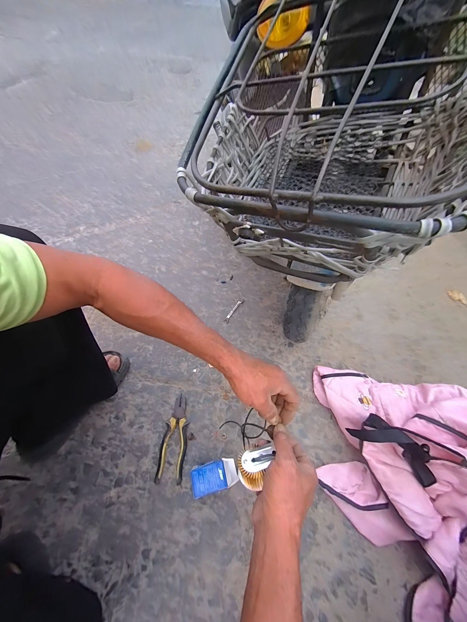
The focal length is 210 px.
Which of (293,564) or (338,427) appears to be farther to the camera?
(338,427)

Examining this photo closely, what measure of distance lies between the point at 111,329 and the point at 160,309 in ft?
1.569

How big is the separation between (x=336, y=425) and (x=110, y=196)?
55.44 inches

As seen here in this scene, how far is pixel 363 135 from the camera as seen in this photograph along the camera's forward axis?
306 millimetres

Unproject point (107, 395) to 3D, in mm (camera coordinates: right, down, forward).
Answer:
(-315, 210, 522)

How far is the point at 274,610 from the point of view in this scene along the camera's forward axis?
0.629 ft

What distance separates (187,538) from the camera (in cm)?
43.9

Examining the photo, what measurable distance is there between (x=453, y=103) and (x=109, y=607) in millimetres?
938

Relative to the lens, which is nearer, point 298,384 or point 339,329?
point 298,384

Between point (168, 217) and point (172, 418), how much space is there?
916 millimetres

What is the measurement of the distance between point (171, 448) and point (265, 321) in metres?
0.462

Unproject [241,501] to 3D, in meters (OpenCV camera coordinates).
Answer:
(0.018, 0.431, 0.473)

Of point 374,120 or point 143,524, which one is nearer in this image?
point 374,120

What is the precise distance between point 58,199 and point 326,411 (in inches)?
59.23

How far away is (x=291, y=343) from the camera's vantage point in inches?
27.75

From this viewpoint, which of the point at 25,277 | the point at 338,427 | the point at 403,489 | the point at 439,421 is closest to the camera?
the point at 25,277

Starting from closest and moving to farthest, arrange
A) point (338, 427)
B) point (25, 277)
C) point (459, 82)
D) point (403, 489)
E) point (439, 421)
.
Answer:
point (25, 277), point (459, 82), point (403, 489), point (439, 421), point (338, 427)

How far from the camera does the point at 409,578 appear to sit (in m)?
0.431

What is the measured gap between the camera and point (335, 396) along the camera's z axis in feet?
1.853

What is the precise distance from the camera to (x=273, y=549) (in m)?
0.221

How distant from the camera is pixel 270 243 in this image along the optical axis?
240mm

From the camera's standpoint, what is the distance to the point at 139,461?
502mm

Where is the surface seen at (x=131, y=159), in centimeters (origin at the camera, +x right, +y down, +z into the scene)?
(-64.4, -95.5, 131.9)
